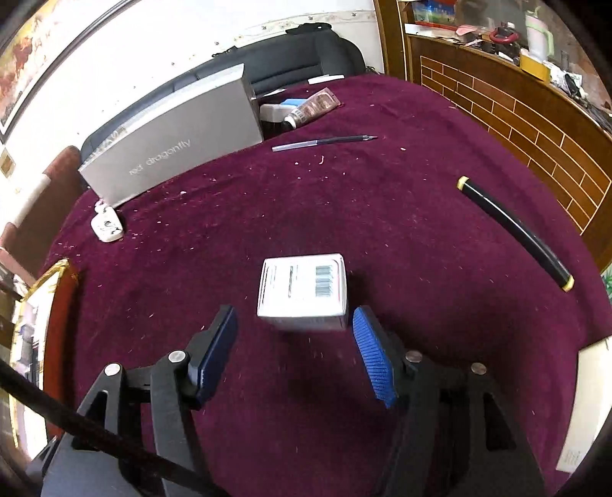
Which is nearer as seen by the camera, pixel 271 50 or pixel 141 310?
pixel 141 310

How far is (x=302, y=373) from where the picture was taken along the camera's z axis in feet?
0.439

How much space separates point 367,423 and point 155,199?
0.350 meters

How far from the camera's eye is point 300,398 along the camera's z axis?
125mm

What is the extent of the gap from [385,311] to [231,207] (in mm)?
179

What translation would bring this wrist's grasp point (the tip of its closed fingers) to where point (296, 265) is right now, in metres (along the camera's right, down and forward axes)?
(0.000, -0.029, 0.010)

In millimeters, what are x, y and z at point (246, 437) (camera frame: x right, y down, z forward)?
(-30, 118, 114)

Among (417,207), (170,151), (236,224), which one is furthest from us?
(170,151)

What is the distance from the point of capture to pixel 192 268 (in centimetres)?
20.4

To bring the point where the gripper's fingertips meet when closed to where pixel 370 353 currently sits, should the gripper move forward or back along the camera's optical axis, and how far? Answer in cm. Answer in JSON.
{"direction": "back", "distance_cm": 4.0}

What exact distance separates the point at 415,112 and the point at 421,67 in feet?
3.032

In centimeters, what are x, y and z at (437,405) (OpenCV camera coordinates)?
(4.3, 4.5, 4.9)

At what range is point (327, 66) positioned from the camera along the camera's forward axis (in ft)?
3.155

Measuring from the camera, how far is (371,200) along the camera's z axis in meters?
0.200

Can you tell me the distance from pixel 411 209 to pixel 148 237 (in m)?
0.287

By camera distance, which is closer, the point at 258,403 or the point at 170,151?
the point at 258,403

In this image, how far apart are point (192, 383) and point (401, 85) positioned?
506 millimetres

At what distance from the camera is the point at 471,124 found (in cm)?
22.7

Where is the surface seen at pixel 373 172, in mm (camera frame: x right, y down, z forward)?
(80, -80, 219)

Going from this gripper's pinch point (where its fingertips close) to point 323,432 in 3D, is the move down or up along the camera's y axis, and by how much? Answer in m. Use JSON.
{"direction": "down", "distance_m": 0.070}

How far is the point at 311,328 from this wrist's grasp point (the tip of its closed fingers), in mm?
19

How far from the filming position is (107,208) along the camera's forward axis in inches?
11.35

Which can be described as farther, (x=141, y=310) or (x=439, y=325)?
(x=141, y=310)

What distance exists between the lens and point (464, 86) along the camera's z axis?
542 millimetres

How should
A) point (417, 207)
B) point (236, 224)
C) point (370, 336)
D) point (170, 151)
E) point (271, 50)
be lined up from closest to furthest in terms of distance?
point (370, 336), point (417, 207), point (236, 224), point (170, 151), point (271, 50)

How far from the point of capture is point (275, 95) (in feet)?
1.330
